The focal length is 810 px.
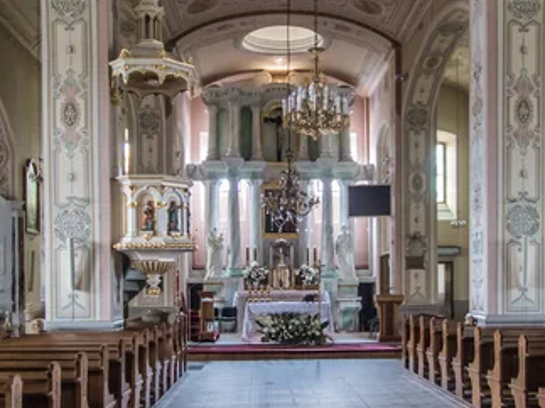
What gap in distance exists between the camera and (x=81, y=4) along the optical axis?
28.5ft

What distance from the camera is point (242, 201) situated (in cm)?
2025

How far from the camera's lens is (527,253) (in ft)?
28.3

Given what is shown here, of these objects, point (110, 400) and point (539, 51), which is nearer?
point (110, 400)

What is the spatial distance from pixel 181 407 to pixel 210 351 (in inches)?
204

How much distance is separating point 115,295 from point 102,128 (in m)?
1.80

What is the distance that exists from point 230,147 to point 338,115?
31.5 ft

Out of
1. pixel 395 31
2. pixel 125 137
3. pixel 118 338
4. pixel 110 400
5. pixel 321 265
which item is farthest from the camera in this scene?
pixel 321 265

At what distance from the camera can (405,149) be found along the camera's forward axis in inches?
608

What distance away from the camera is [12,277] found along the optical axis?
1381 cm

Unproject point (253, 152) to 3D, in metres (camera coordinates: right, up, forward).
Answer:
(-0.46, 1.30, 20.42)

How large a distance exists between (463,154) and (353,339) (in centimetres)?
635

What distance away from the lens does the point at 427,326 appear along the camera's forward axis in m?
10.3

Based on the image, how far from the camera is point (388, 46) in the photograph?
15988 mm

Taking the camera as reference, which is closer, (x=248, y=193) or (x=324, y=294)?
(x=324, y=294)

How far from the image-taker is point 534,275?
861 cm

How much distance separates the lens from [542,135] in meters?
8.74

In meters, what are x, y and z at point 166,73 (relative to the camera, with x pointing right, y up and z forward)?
(-1.14, 1.40, 8.67)

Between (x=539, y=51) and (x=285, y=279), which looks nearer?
(x=539, y=51)

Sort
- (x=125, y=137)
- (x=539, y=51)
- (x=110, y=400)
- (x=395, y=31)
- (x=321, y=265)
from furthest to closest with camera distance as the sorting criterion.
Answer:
1. (x=321, y=265)
2. (x=395, y=31)
3. (x=125, y=137)
4. (x=539, y=51)
5. (x=110, y=400)

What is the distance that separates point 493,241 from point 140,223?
3870mm

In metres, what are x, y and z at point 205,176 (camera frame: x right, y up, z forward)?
(-1.68, 0.70, 20.24)

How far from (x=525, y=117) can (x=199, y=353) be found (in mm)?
7063
